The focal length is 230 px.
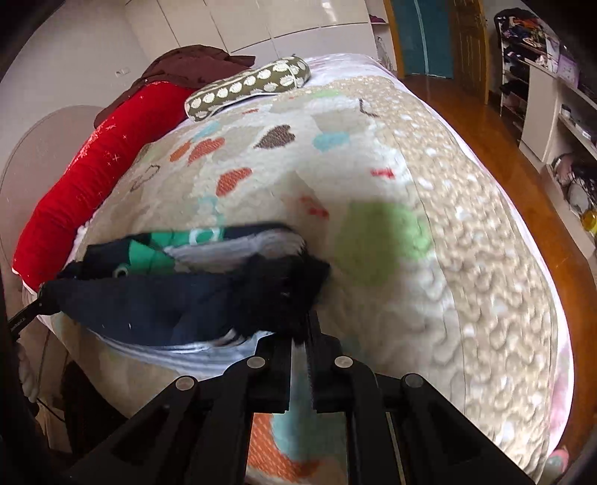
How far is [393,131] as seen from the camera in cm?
24.1

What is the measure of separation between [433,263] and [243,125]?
17.13 inches

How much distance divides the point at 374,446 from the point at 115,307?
19.2 cm

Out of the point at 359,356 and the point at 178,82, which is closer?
the point at 359,356

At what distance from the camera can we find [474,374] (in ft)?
0.30

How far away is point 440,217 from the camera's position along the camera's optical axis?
16.7 centimetres

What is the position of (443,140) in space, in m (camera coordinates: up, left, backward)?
(0.145, -0.186, -0.216)

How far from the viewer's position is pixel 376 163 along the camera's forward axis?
0.22m

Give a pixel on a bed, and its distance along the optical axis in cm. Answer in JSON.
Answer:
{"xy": [429, 231], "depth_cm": 16.2}

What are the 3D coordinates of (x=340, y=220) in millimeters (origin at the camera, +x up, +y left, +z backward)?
(31, -39, -193)

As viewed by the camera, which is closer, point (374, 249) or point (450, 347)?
point (450, 347)

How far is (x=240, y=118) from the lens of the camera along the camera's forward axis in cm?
44.4

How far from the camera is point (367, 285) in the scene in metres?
0.15

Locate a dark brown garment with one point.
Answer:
(187, 63)

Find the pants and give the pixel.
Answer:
(157,299)

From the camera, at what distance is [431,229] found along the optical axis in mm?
163

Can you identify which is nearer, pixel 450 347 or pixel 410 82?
pixel 450 347

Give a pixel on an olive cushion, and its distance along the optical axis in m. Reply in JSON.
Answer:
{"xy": [250, 86], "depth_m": 0.509}

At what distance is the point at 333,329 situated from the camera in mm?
142

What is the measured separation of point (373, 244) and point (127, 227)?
0.40 m

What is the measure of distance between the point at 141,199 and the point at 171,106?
1.852 feet
